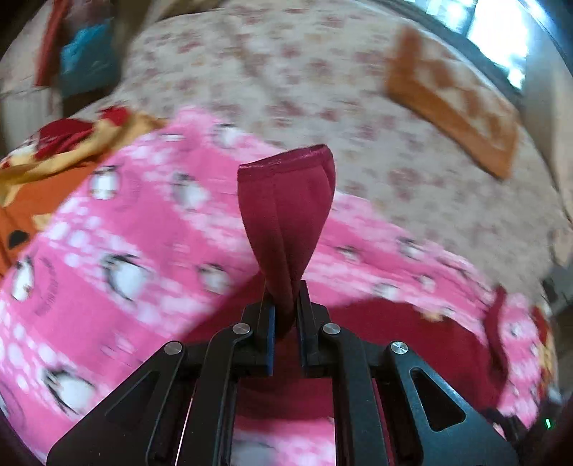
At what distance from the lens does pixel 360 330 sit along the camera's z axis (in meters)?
0.26

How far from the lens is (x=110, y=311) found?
156 millimetres

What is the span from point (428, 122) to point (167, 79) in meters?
0.54

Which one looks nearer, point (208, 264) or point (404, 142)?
point (208, 264)

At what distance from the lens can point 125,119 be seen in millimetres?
260

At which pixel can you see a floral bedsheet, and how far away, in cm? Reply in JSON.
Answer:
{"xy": [304, 79], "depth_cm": 33.5}

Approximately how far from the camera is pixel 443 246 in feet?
1.28

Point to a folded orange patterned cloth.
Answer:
(455, 100)

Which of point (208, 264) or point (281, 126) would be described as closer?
point (208, 264)

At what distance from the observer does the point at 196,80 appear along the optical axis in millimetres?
339

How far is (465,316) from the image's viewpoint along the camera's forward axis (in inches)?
14.49

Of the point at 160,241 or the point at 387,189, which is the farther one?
the point at 387,189

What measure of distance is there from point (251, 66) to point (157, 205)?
1.038 feet

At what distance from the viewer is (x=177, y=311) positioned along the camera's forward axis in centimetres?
22.6

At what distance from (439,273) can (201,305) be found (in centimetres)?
45.5

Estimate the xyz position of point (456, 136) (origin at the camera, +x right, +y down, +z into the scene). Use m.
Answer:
(0.354, -0.200, 0.314)

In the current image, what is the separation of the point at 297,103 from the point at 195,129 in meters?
0.19

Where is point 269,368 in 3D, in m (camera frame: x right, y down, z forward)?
(-0.005, 0.044, 0.064)

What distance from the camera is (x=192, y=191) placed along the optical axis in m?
0.28
